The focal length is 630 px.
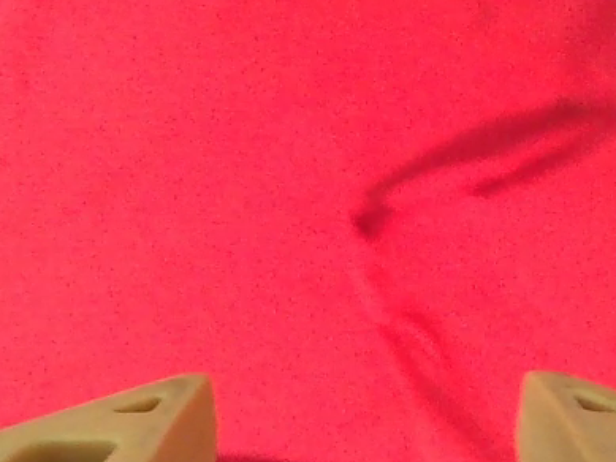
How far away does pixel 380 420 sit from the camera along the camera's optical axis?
206 mm

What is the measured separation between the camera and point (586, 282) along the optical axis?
0.165 m

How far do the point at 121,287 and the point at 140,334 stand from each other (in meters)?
0.019

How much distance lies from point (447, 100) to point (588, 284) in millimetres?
63

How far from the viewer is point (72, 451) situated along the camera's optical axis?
78mm

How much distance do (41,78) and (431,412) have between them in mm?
175

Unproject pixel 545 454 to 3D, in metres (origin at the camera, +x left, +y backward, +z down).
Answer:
(-0.031, -0.082, 0.029)

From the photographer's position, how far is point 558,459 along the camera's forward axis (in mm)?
77

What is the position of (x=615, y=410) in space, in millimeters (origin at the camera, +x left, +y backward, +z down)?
(-39, -77, 23)

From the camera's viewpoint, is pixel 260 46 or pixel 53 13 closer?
pixel 260 46

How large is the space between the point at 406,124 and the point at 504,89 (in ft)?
0.094

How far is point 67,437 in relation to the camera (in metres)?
0.077

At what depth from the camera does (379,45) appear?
0.550 feet

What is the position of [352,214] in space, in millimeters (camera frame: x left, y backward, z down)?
(-13, -185, -5)

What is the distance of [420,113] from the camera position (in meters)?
0.168

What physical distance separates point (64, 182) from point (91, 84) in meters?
0.038

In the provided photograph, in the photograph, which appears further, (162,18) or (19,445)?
(162,18)

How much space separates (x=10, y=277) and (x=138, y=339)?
0.068m

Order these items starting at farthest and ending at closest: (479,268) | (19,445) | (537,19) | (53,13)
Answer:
(53,13) → (479,268) → (537,19) → (19,445)

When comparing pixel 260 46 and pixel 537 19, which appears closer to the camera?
pixel 537 19

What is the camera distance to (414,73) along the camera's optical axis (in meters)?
0.166

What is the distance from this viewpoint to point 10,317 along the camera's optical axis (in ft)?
0.896

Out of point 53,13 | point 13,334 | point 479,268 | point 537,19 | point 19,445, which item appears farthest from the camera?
point 13,334
